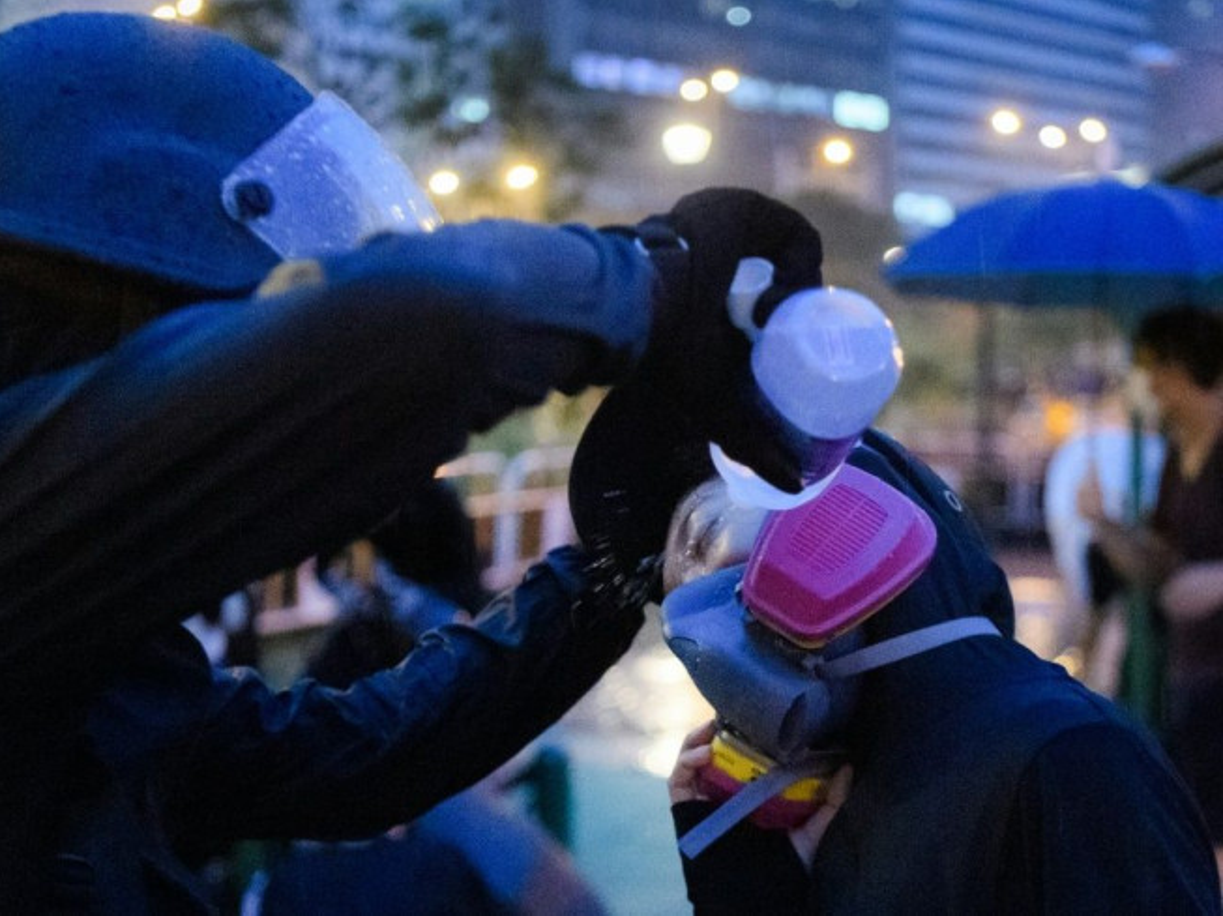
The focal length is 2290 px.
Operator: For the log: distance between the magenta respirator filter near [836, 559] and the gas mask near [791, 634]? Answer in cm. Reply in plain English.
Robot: 5 centimetres or so.
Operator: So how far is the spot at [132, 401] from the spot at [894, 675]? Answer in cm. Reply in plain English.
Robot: roughly 50 centimetres
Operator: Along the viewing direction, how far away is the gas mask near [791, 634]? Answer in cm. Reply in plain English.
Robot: About 124 centimetres.
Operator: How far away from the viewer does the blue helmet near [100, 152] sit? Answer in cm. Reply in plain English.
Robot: Roughly 111 centimetres from the viewpoint.
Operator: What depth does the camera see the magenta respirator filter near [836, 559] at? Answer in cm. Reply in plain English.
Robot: That's 123 centimetres.
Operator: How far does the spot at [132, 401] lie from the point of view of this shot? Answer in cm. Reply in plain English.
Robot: 98 centimetres.
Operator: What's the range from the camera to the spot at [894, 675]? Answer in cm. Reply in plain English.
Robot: The depth is 128 centimetres.
